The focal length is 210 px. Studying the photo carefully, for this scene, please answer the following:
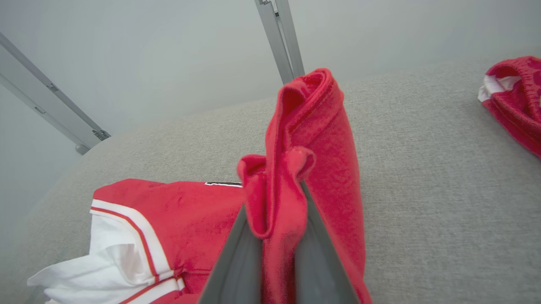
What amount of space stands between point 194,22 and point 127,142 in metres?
0.38

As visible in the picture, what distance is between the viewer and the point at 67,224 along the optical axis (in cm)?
31.3

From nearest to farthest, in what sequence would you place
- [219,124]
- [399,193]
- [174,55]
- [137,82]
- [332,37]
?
[399,193]
[219,124]
[332,37]
[174,55]
[137,82]

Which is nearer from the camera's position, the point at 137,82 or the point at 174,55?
the point at 174,55

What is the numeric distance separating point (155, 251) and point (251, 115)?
0.763 feet

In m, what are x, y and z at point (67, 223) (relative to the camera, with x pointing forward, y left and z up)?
(0.316, 0.319, -0.113)

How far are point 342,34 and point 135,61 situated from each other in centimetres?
67.6

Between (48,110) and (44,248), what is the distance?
3.074ft

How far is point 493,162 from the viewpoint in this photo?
16.6cm

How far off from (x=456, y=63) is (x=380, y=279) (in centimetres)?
31.8

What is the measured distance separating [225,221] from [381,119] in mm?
206

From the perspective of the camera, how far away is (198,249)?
0.19 meters

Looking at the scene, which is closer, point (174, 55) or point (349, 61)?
point (349, 61)

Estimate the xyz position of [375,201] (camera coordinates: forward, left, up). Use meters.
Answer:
(0.177, -0.090, -0.043)

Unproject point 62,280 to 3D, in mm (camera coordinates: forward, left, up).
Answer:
(191, 201, -126)

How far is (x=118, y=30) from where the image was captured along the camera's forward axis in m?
0.64

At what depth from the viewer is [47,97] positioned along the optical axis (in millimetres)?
886

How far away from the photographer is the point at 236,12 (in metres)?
0.54

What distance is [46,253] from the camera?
0.29 metres

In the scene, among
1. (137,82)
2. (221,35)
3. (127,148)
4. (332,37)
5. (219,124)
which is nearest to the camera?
(219,124)

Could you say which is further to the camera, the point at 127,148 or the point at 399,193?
the point at 127,148

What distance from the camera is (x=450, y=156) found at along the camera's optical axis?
0.18 m

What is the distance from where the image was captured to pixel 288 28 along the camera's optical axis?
1.792 feet
